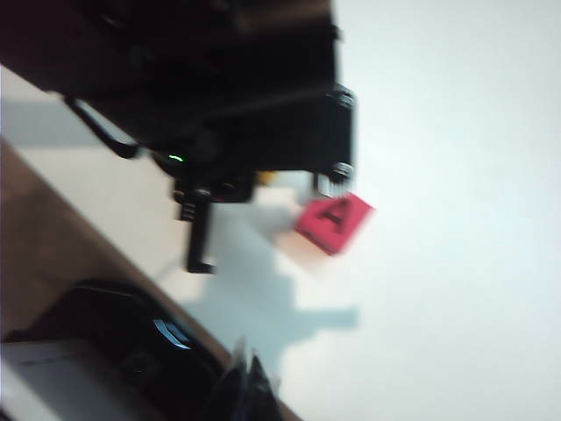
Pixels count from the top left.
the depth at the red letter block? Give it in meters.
0.350 m

